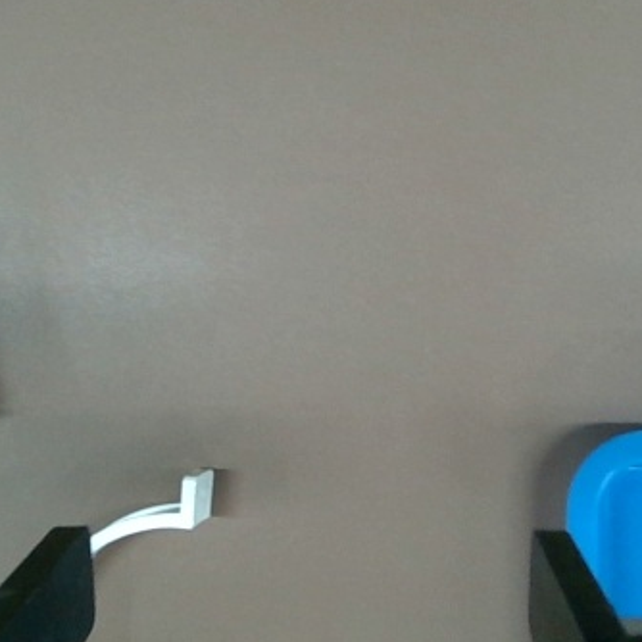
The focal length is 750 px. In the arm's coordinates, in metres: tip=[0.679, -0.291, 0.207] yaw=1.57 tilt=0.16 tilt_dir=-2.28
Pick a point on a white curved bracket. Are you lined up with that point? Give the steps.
White curved bracket: at (170, 516)
Where the gripper would land: (388, 417)
Gap right in the image ≈ -0.107 m
Gap up in the image ≈ -0.045 m
Image right, in the arm's axes = (cos(yaw), sin(yaw)) = (cos(1.57), sin(1.57)) = (0.001, 1.000)
Image up, in the arm's axes = (-sin(yaw), cos(yaw)) = (-1.000, 0.001)
Move = gap right * image right + gap up * image up = -0.107 * (0.001, 1.000) + (-0.045) * (-1.000, 0.001) = (0.045, -0.107) m
Goal = tip + move = (0.679, -0.291) + (0.045, -0.107) = (0.724, -0.398) m
Distance to move = sqrt(0.045^2 + (-0.107)^2) = 0.116 m
Lined up (within 0.02 m)? 0.116 >= 0.02, so no
